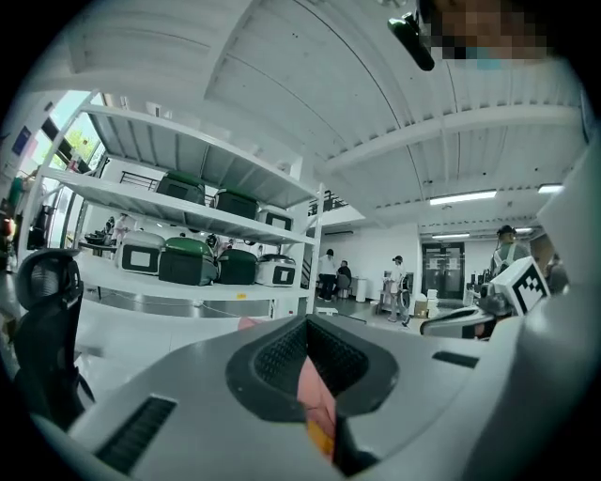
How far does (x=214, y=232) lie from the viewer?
46.59 inches

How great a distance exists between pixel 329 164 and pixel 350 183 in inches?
30.81

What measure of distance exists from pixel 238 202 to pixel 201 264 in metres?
0.44

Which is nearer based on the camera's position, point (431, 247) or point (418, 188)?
point (418, 188)

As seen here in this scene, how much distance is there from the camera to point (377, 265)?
13.332ft

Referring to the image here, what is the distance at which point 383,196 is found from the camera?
2809 mm

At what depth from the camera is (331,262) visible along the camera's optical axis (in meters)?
4.01

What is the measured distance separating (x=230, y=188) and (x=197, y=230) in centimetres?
60.6

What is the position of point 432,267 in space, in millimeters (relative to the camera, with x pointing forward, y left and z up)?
(4493, -5280, -1031)

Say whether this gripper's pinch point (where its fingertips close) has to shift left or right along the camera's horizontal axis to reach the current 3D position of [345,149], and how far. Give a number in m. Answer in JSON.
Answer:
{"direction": "right", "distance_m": 0.621}

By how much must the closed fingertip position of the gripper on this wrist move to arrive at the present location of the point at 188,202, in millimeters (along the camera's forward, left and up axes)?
(469, 571, 249)

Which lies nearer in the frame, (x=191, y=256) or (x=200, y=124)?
(x=191, y=256)

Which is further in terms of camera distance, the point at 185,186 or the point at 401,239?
the point at 401,239

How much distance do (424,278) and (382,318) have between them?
3.41 meters

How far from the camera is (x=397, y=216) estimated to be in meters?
3.48

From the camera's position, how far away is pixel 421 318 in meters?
2.80

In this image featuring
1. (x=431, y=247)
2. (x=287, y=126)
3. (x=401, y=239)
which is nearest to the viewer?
(x=287, y=126)

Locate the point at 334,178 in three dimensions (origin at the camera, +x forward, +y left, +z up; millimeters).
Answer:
(2362, -584, 1138)

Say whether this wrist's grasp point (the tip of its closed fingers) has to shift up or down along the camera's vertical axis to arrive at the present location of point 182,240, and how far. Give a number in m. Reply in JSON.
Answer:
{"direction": "up", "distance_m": 0.064}

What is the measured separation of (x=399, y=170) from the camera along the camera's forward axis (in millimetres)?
1929

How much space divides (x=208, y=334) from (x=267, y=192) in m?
1.29

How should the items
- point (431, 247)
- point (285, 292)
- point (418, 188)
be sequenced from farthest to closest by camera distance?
point (431, 247) > point (418, 188) > point (285, 292)

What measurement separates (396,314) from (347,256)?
2377 mm

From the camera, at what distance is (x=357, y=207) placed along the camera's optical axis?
9.652ft

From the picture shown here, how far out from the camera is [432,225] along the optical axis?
3581mm

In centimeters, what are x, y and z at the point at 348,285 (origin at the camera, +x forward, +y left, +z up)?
(389.6, -135.8, -125.6)

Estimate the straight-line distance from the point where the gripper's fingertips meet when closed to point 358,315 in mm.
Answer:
3458
